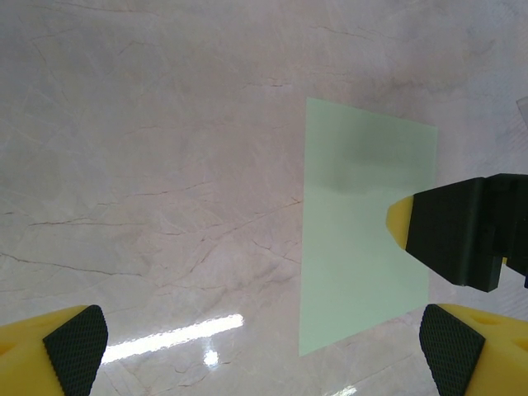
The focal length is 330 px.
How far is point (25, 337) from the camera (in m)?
0.07
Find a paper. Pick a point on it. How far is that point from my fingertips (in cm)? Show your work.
Where the fingertips would meet: pixel (262, 321), depth ≈ 9.3 cm
Paper: pixel (367, 160), depth ≈ 27.3 cm
Forward = object depth − fingertip depth = 27.3 − 9.3 = 18.0 cm
Right of the fingertips ≈ 9.1 cm
Down from the fingertips ≈ -6.8 cm
Distance = √(forward² + right² + down²) = √(18.0² + 9.1² + (-6.8)²) = 21.3 cm
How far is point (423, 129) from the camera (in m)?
0.32
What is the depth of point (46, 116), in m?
0.14
